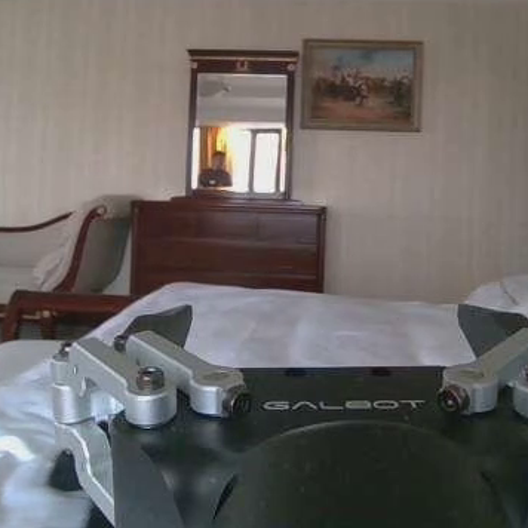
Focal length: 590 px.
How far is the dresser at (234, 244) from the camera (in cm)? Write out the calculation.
Physical size ≈ 114.2 cm
Opposite edges: (132, 248), (324, 242)
Size in pixels = √((324 − 132)² + (248 − 242)²) = 192 px
Depth = focal length × physical size / size in pixels = 590 × 114.2 / 192 = 350.9 cm
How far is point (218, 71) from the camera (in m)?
3.914
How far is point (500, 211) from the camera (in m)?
3.870
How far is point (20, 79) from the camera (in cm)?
398.5
